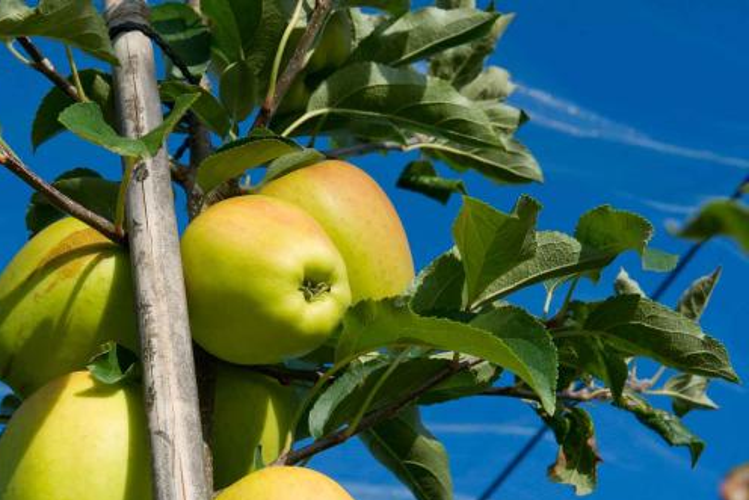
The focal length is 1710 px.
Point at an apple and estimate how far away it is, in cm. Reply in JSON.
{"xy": [71, 482], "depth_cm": 64.4}
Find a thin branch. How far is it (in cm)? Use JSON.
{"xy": [3, 148], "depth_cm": 65.4}
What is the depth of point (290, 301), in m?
0.665
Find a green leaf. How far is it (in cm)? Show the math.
Pixel: (461, 337)
Opposite edges: (345, 319), (556, 357)
Size in the image = sqrt((556 - 345)**2 + (357 - 319)**2) = 214 px
True size ~ 7.8 cm
Distance from the camera = focal length * true size / size in the image = 1710 * 7.8 / 214 = 62.3 cm
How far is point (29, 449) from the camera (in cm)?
65.7
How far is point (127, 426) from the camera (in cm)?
65.6
